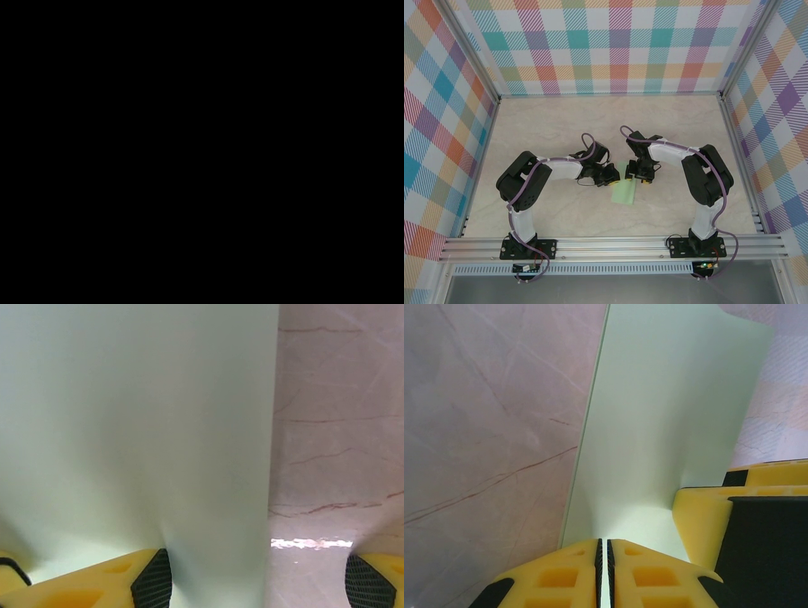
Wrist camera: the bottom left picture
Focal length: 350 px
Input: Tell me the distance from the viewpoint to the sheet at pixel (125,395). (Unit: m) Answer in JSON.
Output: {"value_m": 0.073}
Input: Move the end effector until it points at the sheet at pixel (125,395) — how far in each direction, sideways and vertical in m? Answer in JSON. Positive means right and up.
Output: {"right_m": -0.029, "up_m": 0.047}
